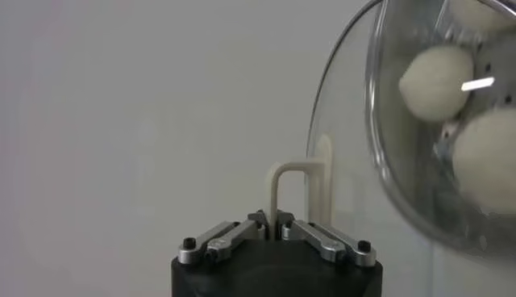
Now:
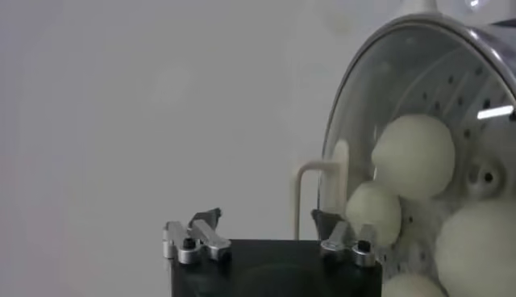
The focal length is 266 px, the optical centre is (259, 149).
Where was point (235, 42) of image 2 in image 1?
out of view
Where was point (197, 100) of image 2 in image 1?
[223, 17]
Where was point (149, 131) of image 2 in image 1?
[174, 52]
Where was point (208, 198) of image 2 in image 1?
[238, 121]
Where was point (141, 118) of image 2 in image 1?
[165, 38]
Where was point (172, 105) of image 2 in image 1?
[197, 23]
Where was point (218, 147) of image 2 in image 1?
[246, 67]
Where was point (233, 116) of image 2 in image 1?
[262, 34]
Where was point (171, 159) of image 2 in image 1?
[198, 81]
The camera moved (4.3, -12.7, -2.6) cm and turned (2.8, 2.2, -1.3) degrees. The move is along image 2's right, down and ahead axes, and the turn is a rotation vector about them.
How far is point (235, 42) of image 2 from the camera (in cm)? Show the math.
In image 1: out of view, so can't triangulate
Estimated depth ≈ 53.7 cm
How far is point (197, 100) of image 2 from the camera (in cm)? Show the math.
In image 1: (223, 17)
Lens distortion: small
With the camera's turn undone = (223, 17) rotated by (-2.8, -2.2, 1.3) degrees = (216, 31)
Parallax in y = 31 - 100 = -69 px
Pixels from centre = 31 - 149 = -118 px
Depth = (focal length × move down - pixels from centre × move ahead) / parallax = (266 × (-12.7) - (-118) × (-2.6)) / (-69) = (-3378.2 - 306.8) / (-69) = -3685 / (-69) = 53.4 cm
